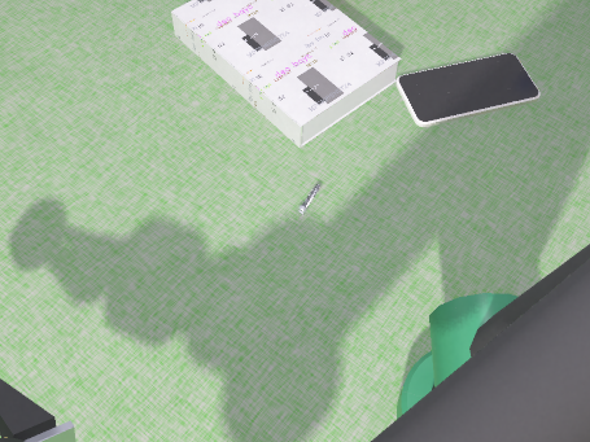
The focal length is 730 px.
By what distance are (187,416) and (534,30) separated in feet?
1.95

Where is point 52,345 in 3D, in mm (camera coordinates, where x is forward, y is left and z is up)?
(640, 204, -105)

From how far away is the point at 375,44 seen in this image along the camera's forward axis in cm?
79.0

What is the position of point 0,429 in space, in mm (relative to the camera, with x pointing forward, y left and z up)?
(456, 175, -124)

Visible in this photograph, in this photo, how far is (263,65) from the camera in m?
0.77

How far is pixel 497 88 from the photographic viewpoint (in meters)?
0.80

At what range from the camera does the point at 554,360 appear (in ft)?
0.94

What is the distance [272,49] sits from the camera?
781mm

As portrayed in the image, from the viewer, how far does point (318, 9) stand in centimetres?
81.6

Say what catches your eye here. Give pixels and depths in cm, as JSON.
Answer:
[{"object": "book", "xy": [285, 49], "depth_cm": 78.2}, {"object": "phone", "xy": [467, 90], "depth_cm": 79.5}]

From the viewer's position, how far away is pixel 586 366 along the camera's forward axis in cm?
28.1

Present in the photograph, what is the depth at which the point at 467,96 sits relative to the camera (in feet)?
2.59
